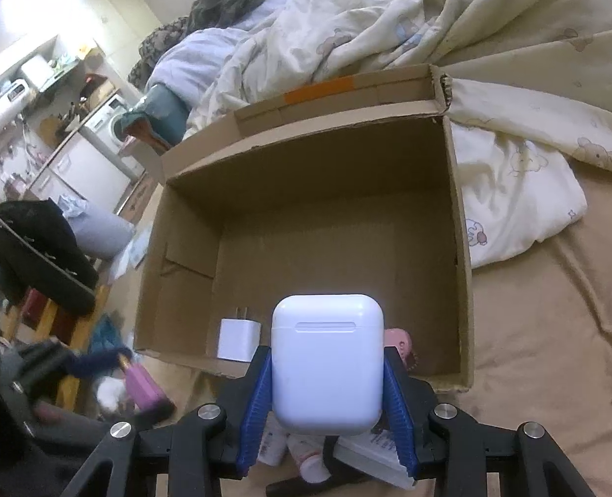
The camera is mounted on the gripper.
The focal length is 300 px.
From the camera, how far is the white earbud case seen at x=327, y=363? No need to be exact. About 0.10 m
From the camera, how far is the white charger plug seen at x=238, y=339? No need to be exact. About 0.28 m
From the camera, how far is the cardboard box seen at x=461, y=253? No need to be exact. About 0.16 m
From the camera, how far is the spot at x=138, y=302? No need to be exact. About 0.26 m
